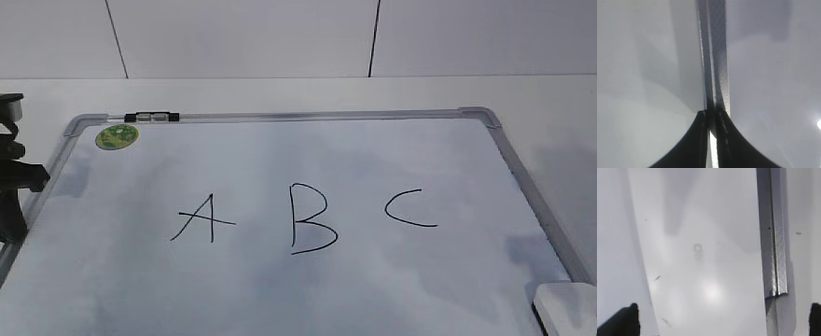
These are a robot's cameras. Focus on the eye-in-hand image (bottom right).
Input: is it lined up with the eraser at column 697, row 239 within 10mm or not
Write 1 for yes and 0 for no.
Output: 0
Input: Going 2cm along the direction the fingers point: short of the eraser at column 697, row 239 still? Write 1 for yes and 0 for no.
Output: 1
